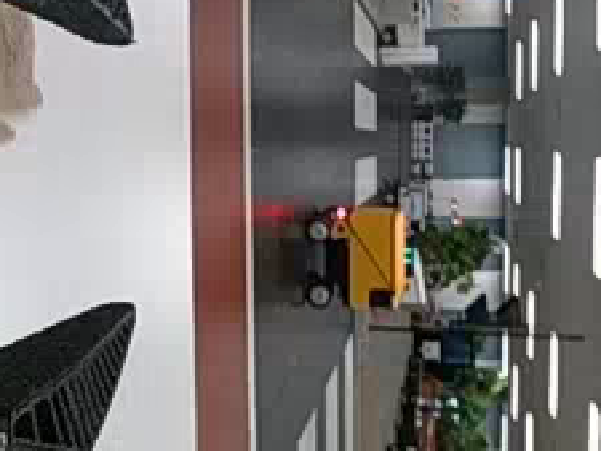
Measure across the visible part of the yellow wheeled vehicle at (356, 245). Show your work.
True size: about 73.0 cm
Edge pixels: (356, 209), (356, 308)
Size in the image = 308 - 209 = 99 px
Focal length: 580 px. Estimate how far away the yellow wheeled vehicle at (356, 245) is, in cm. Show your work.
Distance from the camera = focal length * true size / size in the image = 580 * 73.0 / 99 = 427.7 cm
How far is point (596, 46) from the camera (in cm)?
641.6
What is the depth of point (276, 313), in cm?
388.3
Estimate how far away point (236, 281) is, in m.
3.218
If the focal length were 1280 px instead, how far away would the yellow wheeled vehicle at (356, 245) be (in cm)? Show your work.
Distance from the camera = focal length * true size / size in the image = 1280 * 73.0 / 99 = 943.8 cm
